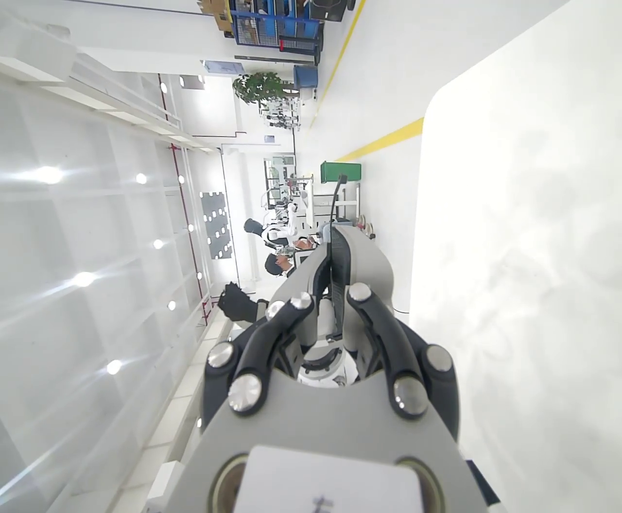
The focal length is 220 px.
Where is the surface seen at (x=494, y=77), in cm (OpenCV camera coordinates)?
(21.2, -20.8, 27.8)

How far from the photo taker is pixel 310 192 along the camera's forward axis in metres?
2.594

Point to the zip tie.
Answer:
(334, 201)

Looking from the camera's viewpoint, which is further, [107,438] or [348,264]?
[107,438]

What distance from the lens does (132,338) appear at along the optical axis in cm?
411.8

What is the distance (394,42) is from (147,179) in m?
5.579

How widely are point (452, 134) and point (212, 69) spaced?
5550 mm

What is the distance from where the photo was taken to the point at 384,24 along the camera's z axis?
6.254 feet

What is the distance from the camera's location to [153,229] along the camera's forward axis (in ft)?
16.056

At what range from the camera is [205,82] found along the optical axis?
236.21 inches

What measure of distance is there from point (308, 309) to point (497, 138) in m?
0.336

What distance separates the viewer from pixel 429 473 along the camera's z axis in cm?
4.7

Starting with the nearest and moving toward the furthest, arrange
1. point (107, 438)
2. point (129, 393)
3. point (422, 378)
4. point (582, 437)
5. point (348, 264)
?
1. point (422, 378)
2. point (348, 264)
3. point (582, 437)
4. point (107, 438)
5. point (129, 393)

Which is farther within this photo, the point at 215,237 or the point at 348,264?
the point at 215,237

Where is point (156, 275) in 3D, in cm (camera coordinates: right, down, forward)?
(-388.0, 80.0, 483.2)

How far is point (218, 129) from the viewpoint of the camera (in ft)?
21.093

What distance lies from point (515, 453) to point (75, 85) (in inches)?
224.10

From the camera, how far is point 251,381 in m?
0.061
